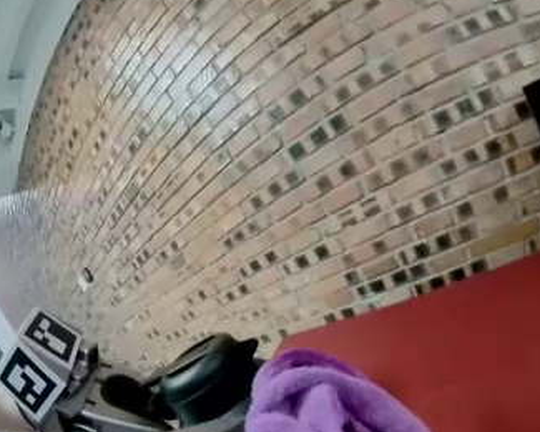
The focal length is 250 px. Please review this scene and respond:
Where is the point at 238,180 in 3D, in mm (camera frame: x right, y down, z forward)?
(-103, -118, 841)

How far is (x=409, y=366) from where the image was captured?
0.967 feet

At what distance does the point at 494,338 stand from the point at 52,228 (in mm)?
2203

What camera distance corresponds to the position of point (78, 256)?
140.1 centimetres

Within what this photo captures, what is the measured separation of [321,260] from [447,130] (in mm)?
518

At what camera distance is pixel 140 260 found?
1142 mm

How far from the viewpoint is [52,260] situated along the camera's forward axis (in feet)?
5.250

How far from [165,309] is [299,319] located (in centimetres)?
72.9

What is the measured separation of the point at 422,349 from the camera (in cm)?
31.1

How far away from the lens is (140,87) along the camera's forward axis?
909 mm

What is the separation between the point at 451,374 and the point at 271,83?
31.50 inches

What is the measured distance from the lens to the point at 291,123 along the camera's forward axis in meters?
0.735

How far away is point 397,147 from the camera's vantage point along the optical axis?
63.5cm

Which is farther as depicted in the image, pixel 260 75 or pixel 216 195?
pixel 216 195

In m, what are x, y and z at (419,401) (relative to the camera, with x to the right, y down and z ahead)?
(0.195, 0.225, 0.227)

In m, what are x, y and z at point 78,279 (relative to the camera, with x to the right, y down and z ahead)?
(-1.349, 0.368, 1.490)

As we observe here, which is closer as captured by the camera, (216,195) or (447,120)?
(447,120)

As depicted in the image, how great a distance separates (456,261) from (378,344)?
1.410 ft

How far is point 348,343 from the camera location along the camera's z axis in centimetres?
44.1

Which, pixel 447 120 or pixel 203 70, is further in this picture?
pixel 203 70

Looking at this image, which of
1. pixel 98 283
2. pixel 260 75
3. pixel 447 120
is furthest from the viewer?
pixel 98 283

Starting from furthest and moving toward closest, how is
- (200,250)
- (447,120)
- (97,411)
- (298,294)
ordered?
(200,250), (298,294), (447,120), (97,411)

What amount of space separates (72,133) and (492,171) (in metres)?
1.707
